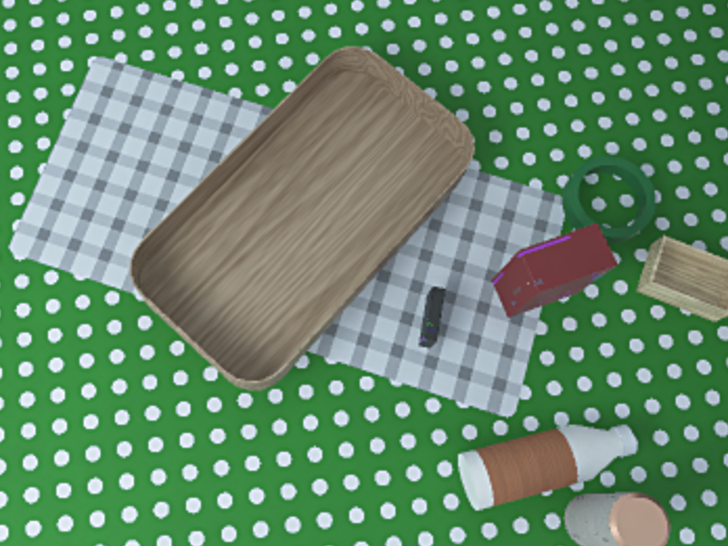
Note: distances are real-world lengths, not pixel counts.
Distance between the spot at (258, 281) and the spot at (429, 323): 20 centimeters
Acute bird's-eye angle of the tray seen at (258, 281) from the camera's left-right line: 49°
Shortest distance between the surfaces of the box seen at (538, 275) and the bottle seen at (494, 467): 13 centimeters
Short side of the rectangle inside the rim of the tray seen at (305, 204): 20 centimeters
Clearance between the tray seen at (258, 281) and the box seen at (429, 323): 6 centimeters
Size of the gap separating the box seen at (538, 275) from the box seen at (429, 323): 6 centimeters
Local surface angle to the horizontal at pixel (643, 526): 0°
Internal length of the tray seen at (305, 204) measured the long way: 38 centimeters
